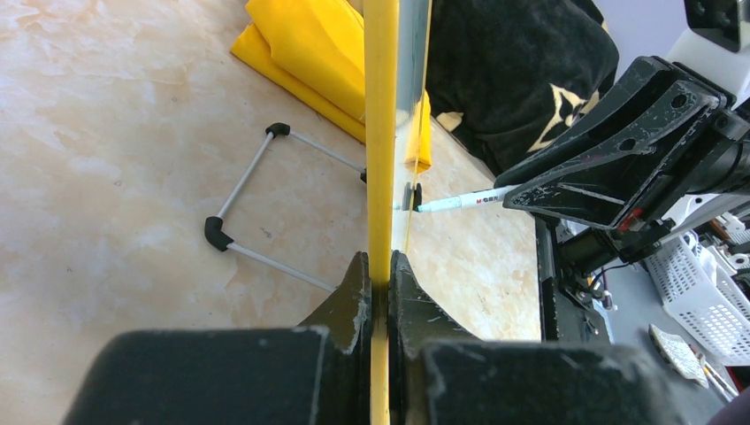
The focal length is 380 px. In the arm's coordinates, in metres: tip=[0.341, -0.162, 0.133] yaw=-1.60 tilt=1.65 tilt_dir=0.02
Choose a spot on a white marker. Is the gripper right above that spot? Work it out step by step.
White marker: at (493, 195)
Spot straight below the gripper: (263, 375)
Error right in the picture ≈ 0.093 m
Error up in the picture ≈ 0.100 m
Picture right, in the arm's axes = (cos(yaw), sin(yaw)) = (cos(-1.60), sin(-1.60)) = (-0.029, -1.000)
Picture up, in the arm's axes = (-sin(yaw), cos(yaw)) = (1.000, -0.029)
Move = error right × picture right + error up × picture up = 0.093 × (-0.029, -1.000) + 0.100 × (1.000, -0.029) = (0.097, -0.096) m
Goal = tip + move = (0.341, -0.162) + (0.097, -0.096) = (0.438, -0.258) m
Length of the move = √(0.097² + (-0.096)²) = 0.136 m
Lined up (within 0.02 m)? 0.136 ≥ 0.02, so no
